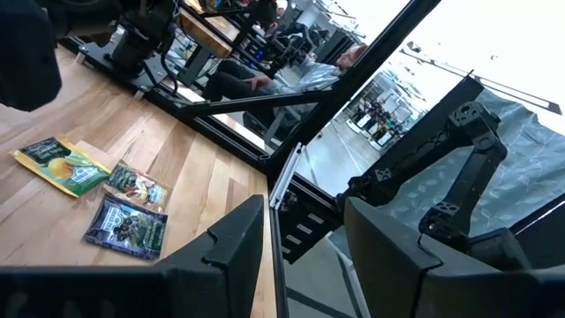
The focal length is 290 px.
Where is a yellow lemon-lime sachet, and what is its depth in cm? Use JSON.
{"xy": [54, 158], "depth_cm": 31.4}
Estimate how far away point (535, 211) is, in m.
1.524
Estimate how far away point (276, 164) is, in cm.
63.8
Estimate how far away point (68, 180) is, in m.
0.306
